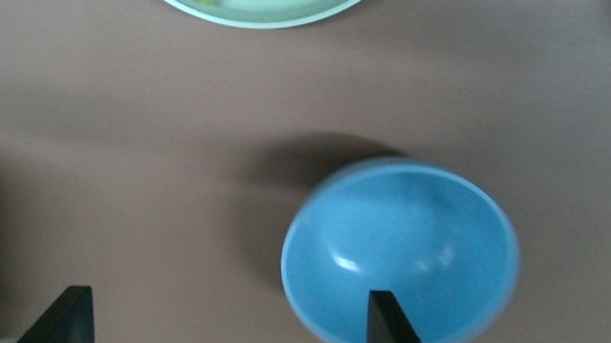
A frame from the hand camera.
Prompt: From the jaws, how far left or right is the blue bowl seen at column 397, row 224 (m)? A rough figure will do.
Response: Right by 0.10 metres.

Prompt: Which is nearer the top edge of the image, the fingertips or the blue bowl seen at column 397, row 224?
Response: The blue bowl seen at column 397, row 224.

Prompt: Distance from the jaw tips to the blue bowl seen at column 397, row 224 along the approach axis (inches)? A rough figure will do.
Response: 6 inches.

